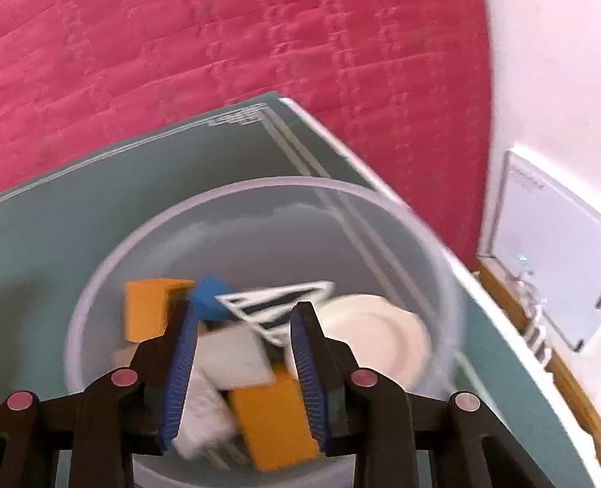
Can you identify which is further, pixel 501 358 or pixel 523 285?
pixel 523 285

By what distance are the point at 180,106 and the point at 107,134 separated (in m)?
0.13

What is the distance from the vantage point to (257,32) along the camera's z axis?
18.49 inches

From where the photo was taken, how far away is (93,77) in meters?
0.42

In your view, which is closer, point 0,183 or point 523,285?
point 0,183

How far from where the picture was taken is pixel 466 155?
0.74m

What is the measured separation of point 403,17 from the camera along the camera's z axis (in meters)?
0.52

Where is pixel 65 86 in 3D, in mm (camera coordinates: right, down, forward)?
(-353, -242, 414)

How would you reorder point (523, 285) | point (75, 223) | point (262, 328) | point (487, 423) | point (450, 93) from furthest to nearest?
1. point (523, 285)
2. point (450, 93)
3. point (75, 223)
4. point (262, 328)
5. point (487, 423)

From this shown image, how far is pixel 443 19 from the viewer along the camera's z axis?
53.4cm

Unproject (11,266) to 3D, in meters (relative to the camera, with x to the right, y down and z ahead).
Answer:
(-0.310, 0.032, 0.291)

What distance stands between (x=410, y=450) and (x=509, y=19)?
80.0 centimetres

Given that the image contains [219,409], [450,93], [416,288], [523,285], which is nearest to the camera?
[219,409]

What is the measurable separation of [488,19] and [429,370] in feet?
2.50

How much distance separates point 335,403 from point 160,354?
0.161 feet

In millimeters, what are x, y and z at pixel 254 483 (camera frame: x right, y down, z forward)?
(-16, 114, 139)

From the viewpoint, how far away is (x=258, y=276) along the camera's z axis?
24.3 centimetres

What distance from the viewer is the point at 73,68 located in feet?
1.33

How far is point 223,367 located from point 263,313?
0.03 metres

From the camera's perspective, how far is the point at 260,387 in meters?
0.15

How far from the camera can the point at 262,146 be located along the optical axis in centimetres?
39.5

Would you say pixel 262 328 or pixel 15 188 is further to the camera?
pixel 15 188

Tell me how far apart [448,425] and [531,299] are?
35.78 inches
